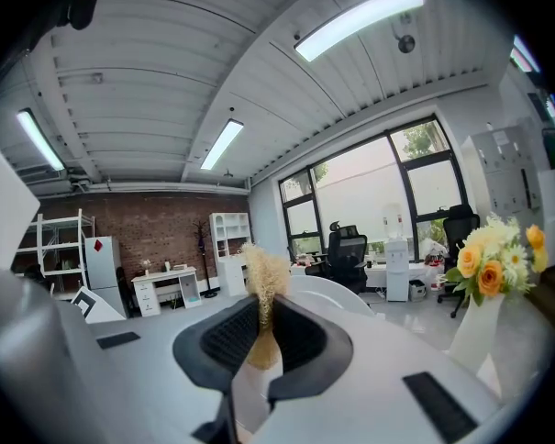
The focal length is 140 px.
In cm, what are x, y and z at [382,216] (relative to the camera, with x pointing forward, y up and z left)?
(163.3, 7.7, -140.3)

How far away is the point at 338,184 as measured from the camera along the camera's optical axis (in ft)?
8.432

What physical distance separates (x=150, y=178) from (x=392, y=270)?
482.0 centimetres

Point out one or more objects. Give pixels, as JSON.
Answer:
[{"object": "scrubber", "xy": [263, 282]}]

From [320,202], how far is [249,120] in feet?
6.611

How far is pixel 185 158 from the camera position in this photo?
2.230 m

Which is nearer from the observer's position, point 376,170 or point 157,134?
point 157,134

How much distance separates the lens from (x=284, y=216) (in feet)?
11.402

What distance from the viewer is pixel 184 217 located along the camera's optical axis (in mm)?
2805

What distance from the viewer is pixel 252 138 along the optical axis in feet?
7.389

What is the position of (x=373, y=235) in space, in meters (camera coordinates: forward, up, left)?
(2.135, -0.216, -1.661)

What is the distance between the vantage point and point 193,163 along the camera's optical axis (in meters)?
2.494

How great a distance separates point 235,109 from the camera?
5.085 ft

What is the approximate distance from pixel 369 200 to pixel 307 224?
136.9 cm

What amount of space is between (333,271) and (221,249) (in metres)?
2.602

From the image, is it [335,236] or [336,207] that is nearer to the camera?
[335,236]

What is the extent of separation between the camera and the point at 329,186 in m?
2.697

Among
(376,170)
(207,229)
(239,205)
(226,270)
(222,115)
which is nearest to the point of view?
(222,115)
